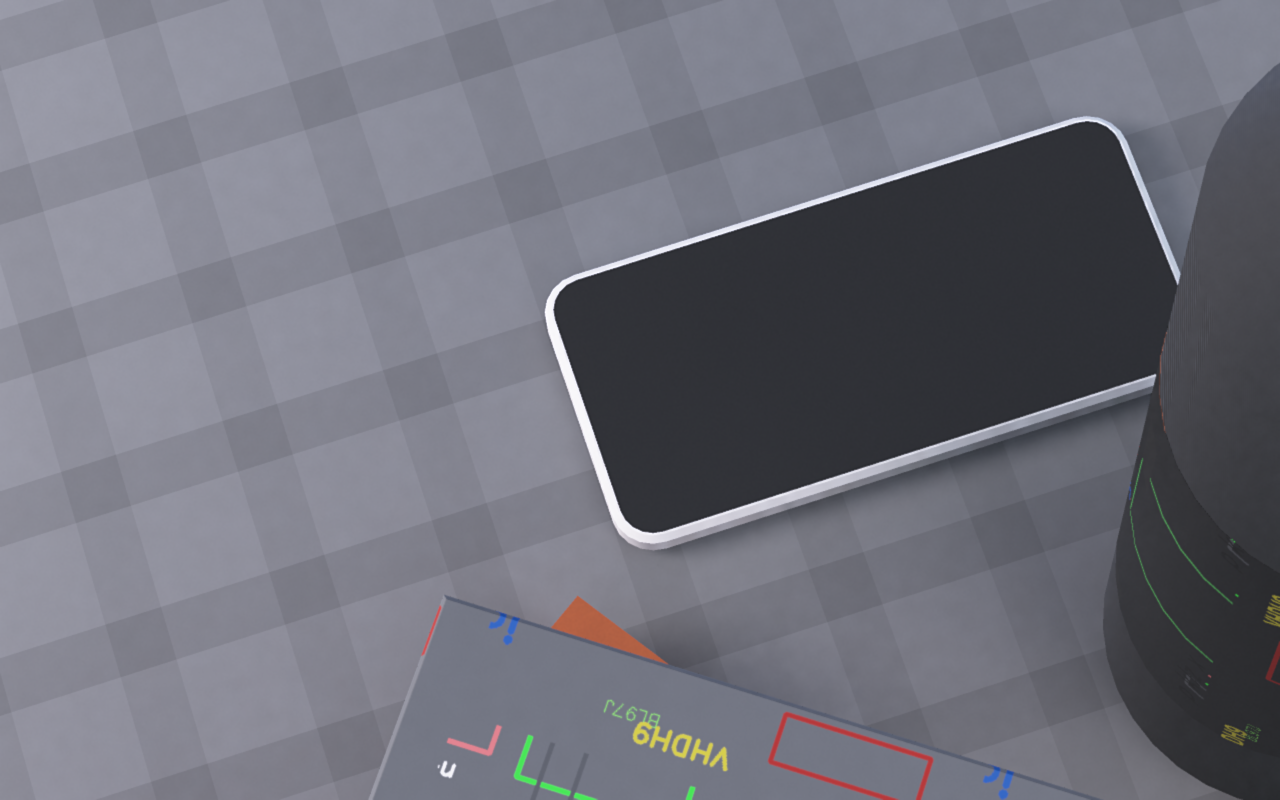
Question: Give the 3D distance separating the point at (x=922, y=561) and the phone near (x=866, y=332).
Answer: 5.7 centimeters

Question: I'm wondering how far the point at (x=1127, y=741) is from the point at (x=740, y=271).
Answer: 14.5 centimeters

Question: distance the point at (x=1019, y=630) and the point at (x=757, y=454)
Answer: 7.4 centimeters

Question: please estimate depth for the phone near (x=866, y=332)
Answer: 94.8 centimeters

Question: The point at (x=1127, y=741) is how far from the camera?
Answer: 91.9 centimeters

